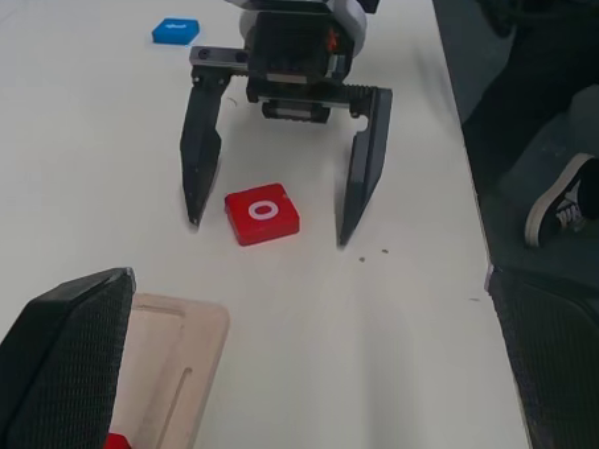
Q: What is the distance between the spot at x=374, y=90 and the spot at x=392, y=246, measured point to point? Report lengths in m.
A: ~0.075 m.
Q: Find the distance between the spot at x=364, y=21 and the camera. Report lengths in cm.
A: ~24.9 cm.
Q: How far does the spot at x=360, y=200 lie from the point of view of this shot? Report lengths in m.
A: ~0.242 m.
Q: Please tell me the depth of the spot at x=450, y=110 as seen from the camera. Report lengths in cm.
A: ~33.3 cm.
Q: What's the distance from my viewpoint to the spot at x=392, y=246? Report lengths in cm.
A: ~24.4 cm.
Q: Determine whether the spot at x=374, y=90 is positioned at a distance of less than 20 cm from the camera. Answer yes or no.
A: No.
